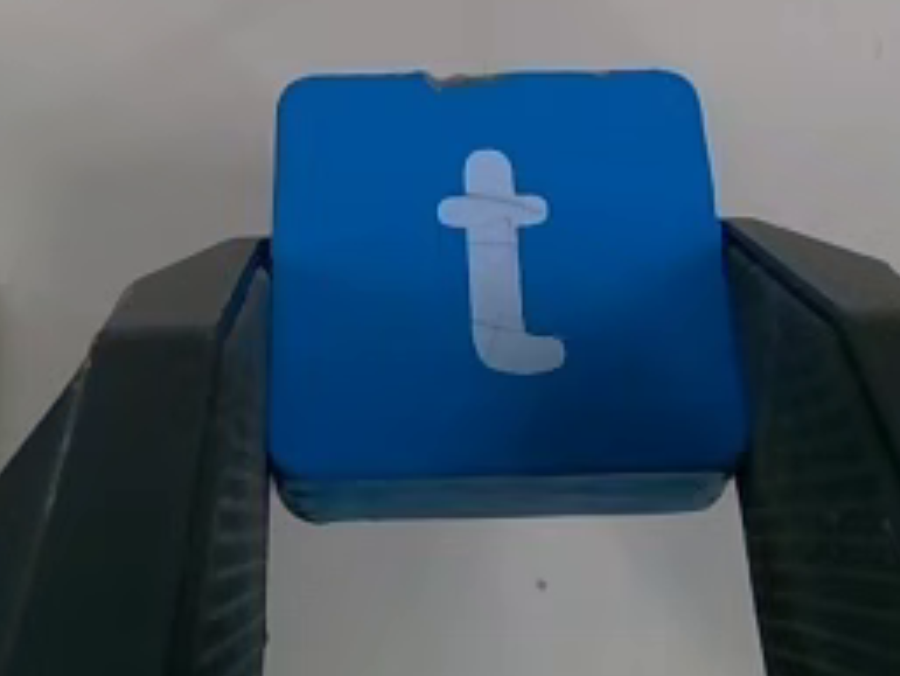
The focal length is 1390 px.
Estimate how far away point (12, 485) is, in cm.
6.9
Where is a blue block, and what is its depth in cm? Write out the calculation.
Position in the image: (499, 281)
Endpoints: (507, 75), (507, 513)
Size in the image = 513 - 75 = 438 px
Actual size: about 3.2 cm
Depth = focal length * actual size / size in the image = 1390 * 3.2 / 438 = 10.2 cm
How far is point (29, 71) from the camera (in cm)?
14.6
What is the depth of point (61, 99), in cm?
14.4
